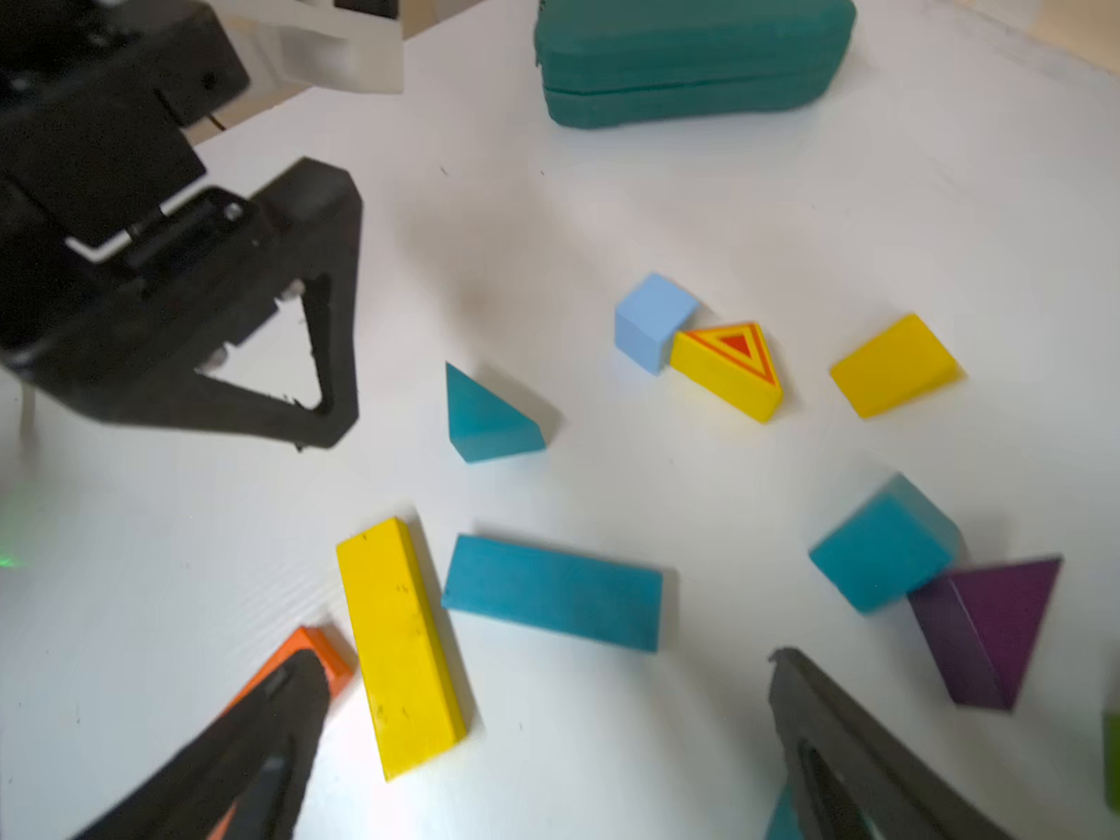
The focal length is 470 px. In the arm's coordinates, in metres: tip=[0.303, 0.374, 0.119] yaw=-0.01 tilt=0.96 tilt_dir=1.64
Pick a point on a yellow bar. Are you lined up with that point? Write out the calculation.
Yellow bar: at (399, 644)
Spot straight below the gripper: (568, 680)
Offset right in the image ~ -0.069 m
Offset up in the image ~ 0.011 m
Image right, in the arm's axes = (cos(yaw), sin(yaw)) = (cos(-0.01), sin(-0.01)) = (1.000, -0.010)
Image up, in the arm's axes = (-sin(yaw), cos(yaw)) = (0.010, 1.000)
Move = offset right * image right + offset up * image up = -0.069 * (1.000, -0.010) + 0.011 * (0.010, 1.000) = (-0.069, 0.012) m
Target = tip + move = (0.303, 0.374) + (-0.069, 0.012) = (0.234, 0.386) m
Distance to move = sqrt((-0.069)**2 + 0.012**2) = 0.070 m
Lined up (within 0.02 m)? 0.070 >= 0.02, so no
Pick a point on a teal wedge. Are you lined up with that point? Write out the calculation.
Teal wedge: at (484, 421)
Spot straight below the gripper: (568, 680)
Offset right in the image ~ -0.037 m
Offset up in the image ~ 0.102 m
Image right, in the arm's axes = (cos(yaw), sin(yaw)) = (cos(-0.01), sin(-0.01)) = (1.000, -0.010)
Image up, in the arm's axes = (-sin(yaw), cos(yaw)) = (0.010, 1.000)
Move = offset right * image right + offset up * image up = -0.037 * (1.000, -0.010) + 0.102 * (0.010, 1.000) = (-0.036, 0.102) m
Target = tip + move = (0.303, 0.374) + (-0.036, 0.102) = (0.267, 0.476) m
Distance to move = sqrt((-0.036)**2 + 0.102**2) = 0.108 m
Lined up (within 0.02 m)? 0.108 >= 0.02, so no
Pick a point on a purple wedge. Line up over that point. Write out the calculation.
Purple wedge: at (983, 626)
Spot straight below the gripper: (568, 680)
Offset right in the image ~ 0.145 m
Offset up in the image ~ 0.017 m
Image right, in the arm's axes = (cos(yaw), sin(yaw)) = (cos(-0.01), sin(-0.01)) = (1.000, -0.010)
Image up, in the arm's axes = (-sin(yaw), cos(yaw)) = (0.010, 1.000)
Move = offset right * image right + offset up * image up = 0.145 * (1.000, -0.010) + 0.017 * (0.010, 1.000) = (0.145, 0.016) m
Target = tip + move = (0.303, 0.374) + (0.145, 0.016) = (0.448, 0.390) m
Distance to move = sqrt(0.145**2 + 0.016**2) = 0.146 m
Lined up before the move (within 0.02 m)? 0.146 >= 0.02, so no
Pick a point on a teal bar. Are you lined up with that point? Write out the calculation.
Teal bar: at (554, 591)
Spot straight below the gripper: (568, 680)
Offset right in the image ~ -0.004 m
Offset up in the image ~ 0.031 m
Image right, in the arm's axes = (cos(yaw), sin(yaw)) = (cos(-0.01), sin(-0.01)) = (1.000, -0.010)
Image up, in the arm's axes = (-sin(yaw), cos(yaw)) = (0.010, 1.000)
Move = offset right * image right + offset up * image up = -0.004 * (1.000, -0.010) + 0.031 * (0.010, 1.000) = (-0.004, 0.031) m
Target = tip + move = (0.303, 0.374) + (-0.004, 0.031) = (0.299, 0.405) m
Distance to move = sqrt((-0.004)**2 + 0.031**2) = 0.031 m
Lined up (within 0.02 m)? 0.031 >= 0.02, so no
